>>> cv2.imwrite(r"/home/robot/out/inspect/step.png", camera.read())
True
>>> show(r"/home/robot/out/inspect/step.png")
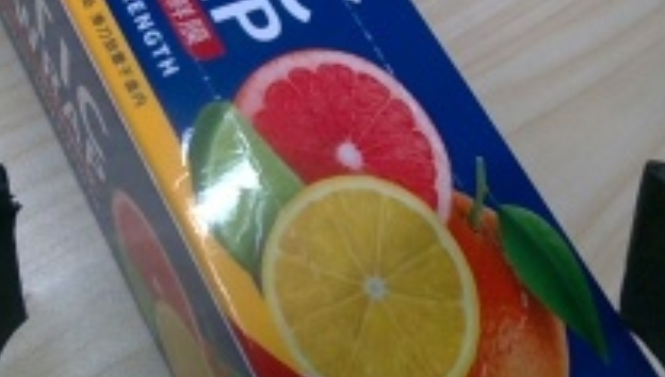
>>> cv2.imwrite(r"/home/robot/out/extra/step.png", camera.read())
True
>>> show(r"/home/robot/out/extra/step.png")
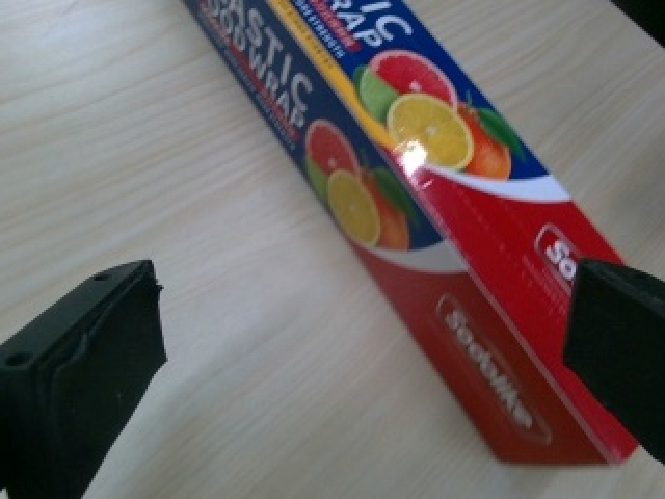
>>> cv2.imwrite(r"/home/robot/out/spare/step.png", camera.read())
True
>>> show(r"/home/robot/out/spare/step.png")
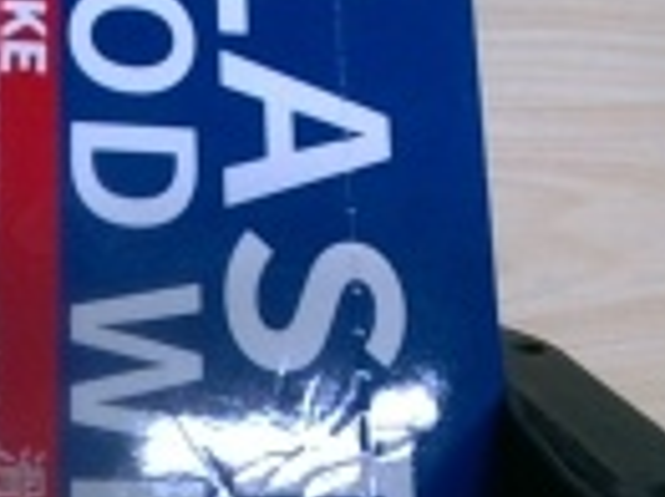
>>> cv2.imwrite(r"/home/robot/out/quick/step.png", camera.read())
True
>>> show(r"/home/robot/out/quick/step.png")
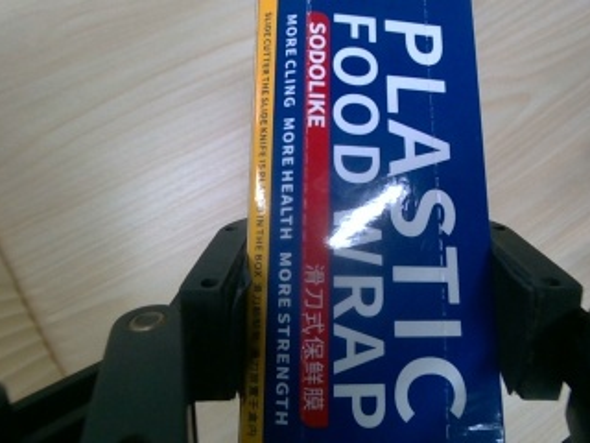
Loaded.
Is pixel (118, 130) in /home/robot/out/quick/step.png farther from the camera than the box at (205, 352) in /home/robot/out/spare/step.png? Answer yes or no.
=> yes
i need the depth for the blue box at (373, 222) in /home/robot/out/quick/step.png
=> 3.5 inches
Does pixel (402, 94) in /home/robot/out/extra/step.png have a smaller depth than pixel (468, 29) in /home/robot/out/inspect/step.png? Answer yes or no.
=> yes
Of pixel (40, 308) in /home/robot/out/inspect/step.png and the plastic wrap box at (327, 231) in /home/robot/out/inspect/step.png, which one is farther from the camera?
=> pixel (40, 308) in /home/robot/out/inspect/step.png
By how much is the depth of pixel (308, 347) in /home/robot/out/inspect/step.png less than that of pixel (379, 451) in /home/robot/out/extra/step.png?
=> 2.6 inches
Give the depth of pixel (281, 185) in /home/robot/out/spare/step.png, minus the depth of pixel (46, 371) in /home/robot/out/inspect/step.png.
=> -1.0 inches
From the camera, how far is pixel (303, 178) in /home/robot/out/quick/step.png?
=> 3.6 inches
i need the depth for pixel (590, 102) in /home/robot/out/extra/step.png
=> 10.5 inches
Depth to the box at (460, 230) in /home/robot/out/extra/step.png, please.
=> 5.6 inches
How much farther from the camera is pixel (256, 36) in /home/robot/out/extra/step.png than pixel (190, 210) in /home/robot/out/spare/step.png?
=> 3.3 inches
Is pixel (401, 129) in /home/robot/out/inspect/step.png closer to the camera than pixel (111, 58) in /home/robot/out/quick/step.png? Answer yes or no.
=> yes
